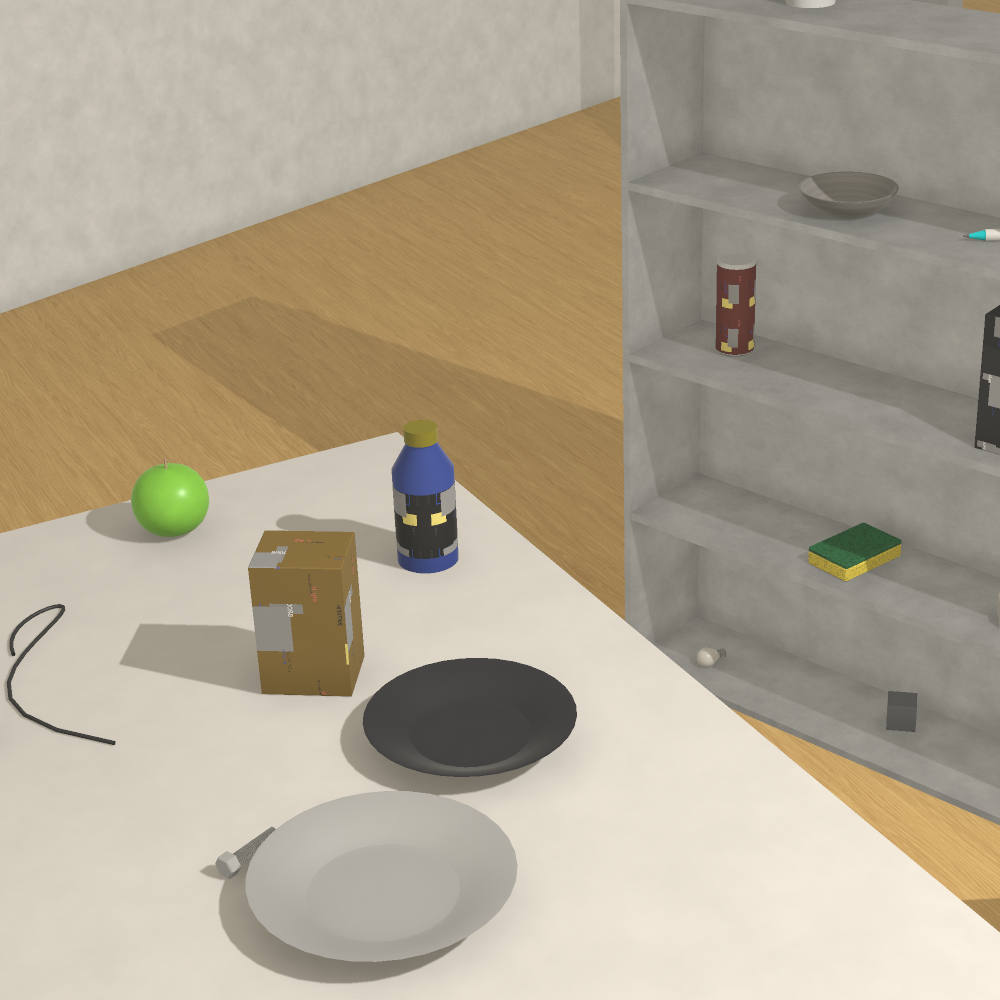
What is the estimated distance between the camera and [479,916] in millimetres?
1294

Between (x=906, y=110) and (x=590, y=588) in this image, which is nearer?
(x=906, y=110)

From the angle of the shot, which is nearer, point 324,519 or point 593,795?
point 593,795

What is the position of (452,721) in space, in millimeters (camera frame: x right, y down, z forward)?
(-37, 174, 1527)

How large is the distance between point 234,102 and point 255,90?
2.73 inches

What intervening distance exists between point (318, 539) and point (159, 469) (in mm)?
306

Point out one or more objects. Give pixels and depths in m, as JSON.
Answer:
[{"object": "plate", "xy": [469, 717], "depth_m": 1.532}]

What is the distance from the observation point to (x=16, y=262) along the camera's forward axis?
432.9 centimetres

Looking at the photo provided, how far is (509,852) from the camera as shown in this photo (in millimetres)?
1349

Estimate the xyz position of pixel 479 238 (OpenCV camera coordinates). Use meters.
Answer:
(-0.049, -0.628, 4.663)

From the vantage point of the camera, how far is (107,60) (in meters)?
4.354

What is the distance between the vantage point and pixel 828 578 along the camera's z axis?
262.2 cm

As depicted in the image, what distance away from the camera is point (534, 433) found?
12.055 feet

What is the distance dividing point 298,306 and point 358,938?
122.57 inches

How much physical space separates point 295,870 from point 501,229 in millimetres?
3482

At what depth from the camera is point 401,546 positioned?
1749 mm

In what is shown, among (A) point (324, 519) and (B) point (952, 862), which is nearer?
(A) point (324, 519)

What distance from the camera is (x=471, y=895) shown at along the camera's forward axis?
4.360 ft
